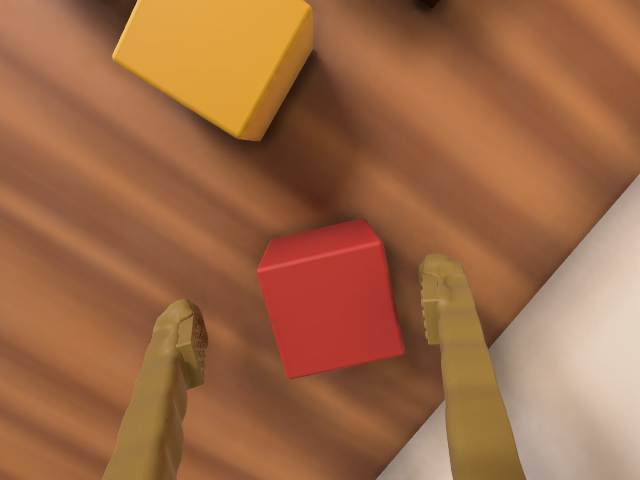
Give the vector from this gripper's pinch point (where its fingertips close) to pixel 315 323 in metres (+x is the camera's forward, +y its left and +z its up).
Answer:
(-0.023, -0.002, -0.005)

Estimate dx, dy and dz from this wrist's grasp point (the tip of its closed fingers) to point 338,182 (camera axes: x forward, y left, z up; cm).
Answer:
(1.4, -1.3, 5.6)

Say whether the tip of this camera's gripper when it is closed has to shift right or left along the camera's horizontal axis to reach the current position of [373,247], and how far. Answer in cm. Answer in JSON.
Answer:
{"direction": "right", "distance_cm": 2.4}

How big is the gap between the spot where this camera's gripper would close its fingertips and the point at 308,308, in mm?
24

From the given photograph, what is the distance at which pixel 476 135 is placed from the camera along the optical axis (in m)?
0.181

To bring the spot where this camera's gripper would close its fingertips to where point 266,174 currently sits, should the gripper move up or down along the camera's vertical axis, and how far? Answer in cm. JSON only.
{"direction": "up", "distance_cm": 6.0}

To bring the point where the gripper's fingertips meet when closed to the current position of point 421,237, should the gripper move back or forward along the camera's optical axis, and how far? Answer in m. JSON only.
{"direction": "forward", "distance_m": 0.021}

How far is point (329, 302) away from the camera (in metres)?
0.147

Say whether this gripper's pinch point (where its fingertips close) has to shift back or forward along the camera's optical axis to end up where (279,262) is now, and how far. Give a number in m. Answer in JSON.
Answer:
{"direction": "back", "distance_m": 0.027}

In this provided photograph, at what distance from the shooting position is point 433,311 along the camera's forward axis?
130 mm

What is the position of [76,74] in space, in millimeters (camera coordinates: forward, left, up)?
(172, 112, 76)

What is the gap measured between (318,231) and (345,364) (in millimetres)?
63

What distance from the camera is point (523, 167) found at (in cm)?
18.5

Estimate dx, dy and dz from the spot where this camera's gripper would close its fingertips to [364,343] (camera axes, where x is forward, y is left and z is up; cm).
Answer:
(-2.0, -2.2, -1.4)

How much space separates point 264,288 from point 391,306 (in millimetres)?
50

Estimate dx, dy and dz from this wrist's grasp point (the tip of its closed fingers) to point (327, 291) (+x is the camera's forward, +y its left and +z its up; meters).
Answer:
(-0.026, -0.007, 0.008)

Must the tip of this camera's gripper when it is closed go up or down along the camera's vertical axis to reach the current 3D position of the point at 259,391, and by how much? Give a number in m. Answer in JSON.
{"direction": "down", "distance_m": 0.058}

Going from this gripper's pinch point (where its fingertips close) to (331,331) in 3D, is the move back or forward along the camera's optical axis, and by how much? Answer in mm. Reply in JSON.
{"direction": "back", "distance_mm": 22}

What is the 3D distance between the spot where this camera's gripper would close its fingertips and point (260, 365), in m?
0.063

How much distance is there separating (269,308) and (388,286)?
47mm
